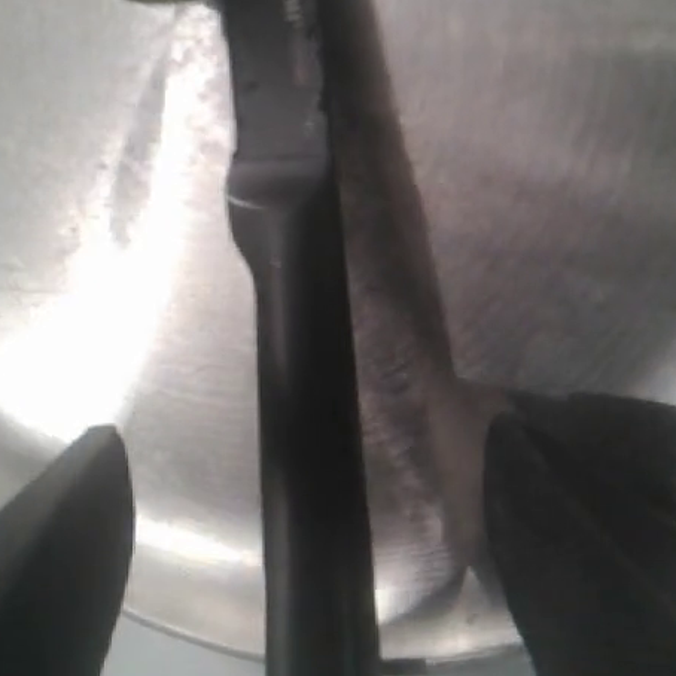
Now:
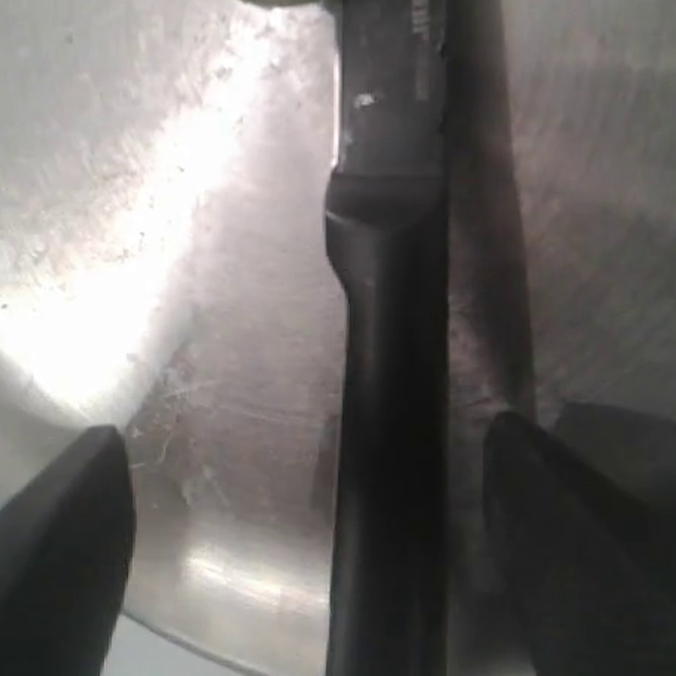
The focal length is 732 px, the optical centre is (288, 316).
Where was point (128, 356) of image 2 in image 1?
[74, 349]
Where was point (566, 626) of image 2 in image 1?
on the gripper
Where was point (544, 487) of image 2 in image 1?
on the gripper
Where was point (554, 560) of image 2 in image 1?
on the gripper
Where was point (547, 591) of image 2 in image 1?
on the gripper
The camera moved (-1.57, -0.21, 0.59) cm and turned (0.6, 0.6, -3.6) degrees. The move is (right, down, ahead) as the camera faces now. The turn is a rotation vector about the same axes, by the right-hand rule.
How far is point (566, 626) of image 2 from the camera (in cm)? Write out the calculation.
Same point in image 1: it moves with the camera, so can't triangulate
Depth by eye ≈ 8.2 cm
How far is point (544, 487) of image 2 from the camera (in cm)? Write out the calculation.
Same point in image 1: it moves with the camera, so can't triangulate
Depth by eye ≈ 9.5 cm
